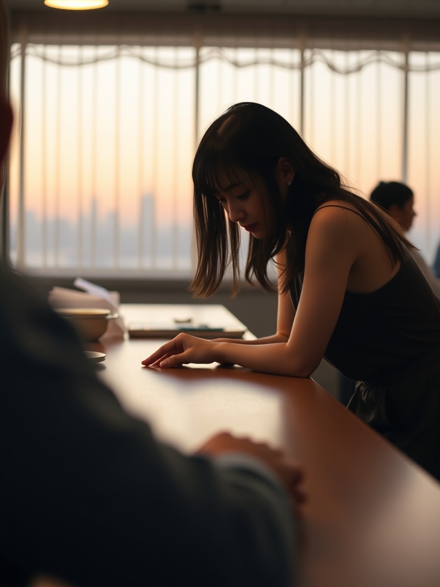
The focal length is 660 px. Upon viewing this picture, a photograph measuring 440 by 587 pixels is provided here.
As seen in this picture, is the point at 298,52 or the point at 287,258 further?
the point at 298,52

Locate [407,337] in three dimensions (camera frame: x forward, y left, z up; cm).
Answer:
(149, -43, -10)

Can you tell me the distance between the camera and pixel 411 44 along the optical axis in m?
4.67

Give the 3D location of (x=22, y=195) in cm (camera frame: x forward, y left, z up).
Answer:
(459, 138, 69)

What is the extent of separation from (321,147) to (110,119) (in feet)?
4.93

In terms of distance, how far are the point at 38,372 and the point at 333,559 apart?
0.98ft

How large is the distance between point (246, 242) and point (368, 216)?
300cm

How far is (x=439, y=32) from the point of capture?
4703 millimetres

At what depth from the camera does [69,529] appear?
347mm

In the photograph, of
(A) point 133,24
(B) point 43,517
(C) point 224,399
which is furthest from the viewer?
(A) point 133,24

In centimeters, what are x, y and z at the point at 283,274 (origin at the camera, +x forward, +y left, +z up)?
(164, -16, 5)

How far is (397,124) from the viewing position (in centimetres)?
473

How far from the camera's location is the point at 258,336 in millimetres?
4578

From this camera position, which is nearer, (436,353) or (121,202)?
(436,353)

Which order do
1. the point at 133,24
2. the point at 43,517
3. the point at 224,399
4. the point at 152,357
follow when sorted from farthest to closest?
the point at 133,24
the point at 152,357
the point at 224,399
the point at 43,517

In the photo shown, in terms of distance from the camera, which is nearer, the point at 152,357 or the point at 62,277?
the point at 152,357

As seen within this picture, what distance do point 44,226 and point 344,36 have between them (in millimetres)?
2488

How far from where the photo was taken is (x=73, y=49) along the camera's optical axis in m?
4.55

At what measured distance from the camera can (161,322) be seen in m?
2.34

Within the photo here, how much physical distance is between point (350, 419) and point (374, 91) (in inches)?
164

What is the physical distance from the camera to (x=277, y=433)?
0.88 meters

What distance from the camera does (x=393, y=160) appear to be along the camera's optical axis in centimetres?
474

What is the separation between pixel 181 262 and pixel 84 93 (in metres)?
1.35
